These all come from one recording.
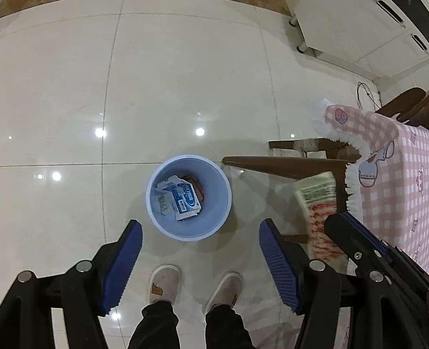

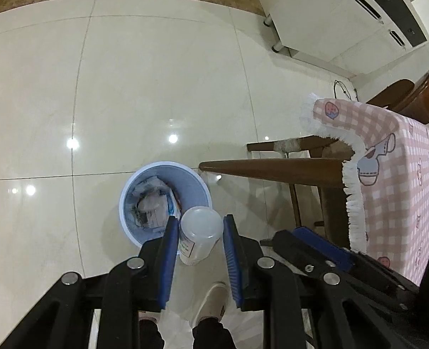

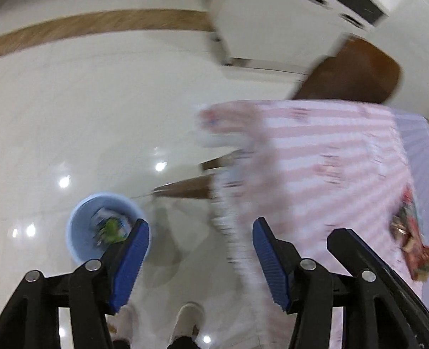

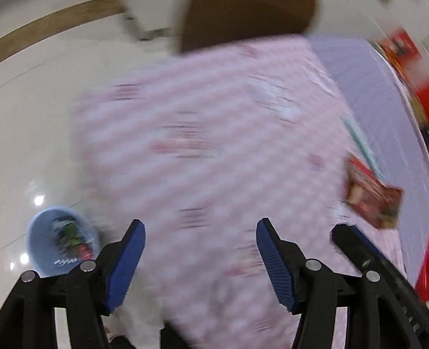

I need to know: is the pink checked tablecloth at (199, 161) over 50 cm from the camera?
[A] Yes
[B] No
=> B
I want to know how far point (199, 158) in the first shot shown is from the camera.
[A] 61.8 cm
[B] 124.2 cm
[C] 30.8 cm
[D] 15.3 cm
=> A
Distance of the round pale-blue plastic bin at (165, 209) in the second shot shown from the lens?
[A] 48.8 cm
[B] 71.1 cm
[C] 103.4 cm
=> B
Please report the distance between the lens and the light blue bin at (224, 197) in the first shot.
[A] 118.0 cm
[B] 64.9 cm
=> B
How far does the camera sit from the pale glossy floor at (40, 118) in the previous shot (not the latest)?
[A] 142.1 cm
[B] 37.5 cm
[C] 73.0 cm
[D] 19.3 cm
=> C
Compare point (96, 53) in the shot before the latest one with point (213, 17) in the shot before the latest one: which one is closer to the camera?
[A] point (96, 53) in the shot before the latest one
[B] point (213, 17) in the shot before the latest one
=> A
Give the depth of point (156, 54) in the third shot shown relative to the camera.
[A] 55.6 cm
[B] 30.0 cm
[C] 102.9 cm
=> C
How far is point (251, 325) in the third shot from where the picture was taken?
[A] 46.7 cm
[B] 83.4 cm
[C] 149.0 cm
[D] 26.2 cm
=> B
